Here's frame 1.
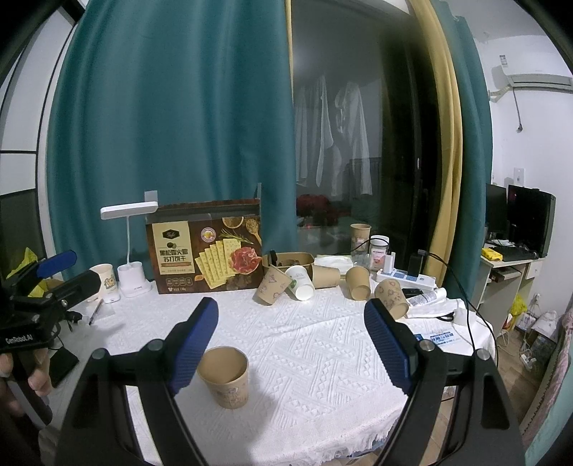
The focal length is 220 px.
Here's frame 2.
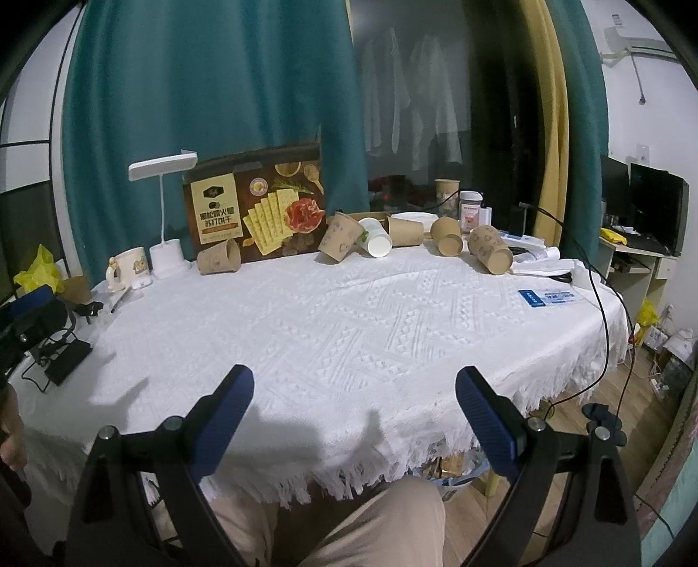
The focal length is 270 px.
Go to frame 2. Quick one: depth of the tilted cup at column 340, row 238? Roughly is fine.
523 millimeters from the camera.
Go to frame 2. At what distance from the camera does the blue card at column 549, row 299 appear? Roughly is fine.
That's 347 millimeters.
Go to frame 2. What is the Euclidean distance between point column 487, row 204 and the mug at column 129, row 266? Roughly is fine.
They're about 1446 millimeters apart.
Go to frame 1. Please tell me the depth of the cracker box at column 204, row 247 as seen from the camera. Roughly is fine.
Roughly 575 millimeters from the viewpoint.
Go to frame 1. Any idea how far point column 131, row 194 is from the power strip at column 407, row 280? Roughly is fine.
Around 909 millimeters.
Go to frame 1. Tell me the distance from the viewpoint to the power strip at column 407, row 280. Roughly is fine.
Around 587 millimeters.
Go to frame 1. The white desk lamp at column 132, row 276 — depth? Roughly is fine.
Around 560 millimeters.
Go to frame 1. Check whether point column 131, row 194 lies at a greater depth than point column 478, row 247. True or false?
false
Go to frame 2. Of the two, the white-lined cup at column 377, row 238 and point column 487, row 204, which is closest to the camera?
The white-lined cup at column 377, row 238 is closer.
